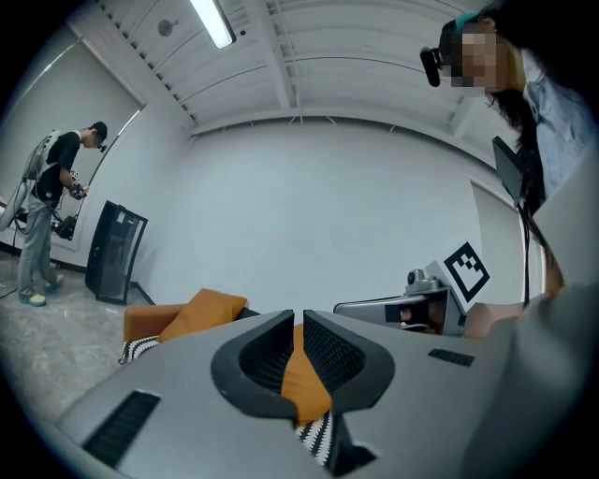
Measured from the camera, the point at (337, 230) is 41.0 inches away.
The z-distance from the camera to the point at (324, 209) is 43.5 inches.
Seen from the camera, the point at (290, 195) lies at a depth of 47.1 inches.
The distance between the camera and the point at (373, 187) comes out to 42.3 inches.
